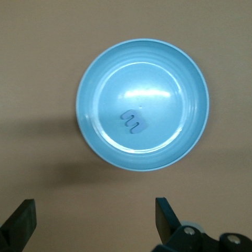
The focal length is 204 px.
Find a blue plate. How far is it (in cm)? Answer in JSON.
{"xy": [98, 79], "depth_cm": 31.3}
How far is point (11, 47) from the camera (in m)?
0.32
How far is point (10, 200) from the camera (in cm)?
35.0
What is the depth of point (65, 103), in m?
0.33
